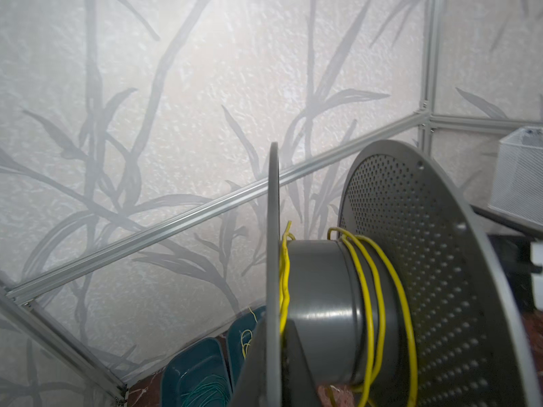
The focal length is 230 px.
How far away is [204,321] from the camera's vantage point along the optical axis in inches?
29.19

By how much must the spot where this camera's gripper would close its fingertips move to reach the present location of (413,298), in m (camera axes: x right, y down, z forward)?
(0.059, -0.012, 0.003)

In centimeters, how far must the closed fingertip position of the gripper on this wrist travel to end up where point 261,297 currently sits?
75.3

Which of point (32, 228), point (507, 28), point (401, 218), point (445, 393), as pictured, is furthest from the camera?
point (507, 28)

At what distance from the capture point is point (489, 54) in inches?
22.45

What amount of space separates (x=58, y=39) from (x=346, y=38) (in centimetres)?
61.1

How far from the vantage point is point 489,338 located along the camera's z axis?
64 mm

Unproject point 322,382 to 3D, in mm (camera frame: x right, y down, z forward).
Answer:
(25, 80, 109)

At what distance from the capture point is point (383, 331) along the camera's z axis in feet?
0.333

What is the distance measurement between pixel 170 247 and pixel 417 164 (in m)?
0.629

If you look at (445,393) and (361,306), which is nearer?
(445,393)

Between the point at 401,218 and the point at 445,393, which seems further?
the point at 401,218

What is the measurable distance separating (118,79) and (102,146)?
0.131 meters

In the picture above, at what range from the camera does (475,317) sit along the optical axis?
2.68 inches

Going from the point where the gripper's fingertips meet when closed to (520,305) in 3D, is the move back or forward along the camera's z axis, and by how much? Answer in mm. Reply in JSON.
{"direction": "forward", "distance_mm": 164}

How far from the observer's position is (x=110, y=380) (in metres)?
0.665

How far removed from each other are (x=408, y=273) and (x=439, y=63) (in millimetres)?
849

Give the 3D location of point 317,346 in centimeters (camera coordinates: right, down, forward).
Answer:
(2.2, 6.2, 10.6)

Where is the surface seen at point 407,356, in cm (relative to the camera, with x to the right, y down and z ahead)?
(5.9, 6.2, 9.8)

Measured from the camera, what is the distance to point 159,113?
501 mm

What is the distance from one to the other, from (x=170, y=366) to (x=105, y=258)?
32.7cm

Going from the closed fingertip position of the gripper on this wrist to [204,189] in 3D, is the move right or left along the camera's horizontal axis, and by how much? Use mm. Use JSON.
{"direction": "left", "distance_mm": 174}

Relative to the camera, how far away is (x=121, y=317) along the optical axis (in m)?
0.631

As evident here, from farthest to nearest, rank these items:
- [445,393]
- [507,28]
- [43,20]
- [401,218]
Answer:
[507,28] > [43,20] > [401,218] > [445,393]

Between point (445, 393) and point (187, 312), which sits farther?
point (187, 312)

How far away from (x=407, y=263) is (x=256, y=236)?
2.030 ft

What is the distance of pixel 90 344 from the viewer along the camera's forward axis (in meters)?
0.624
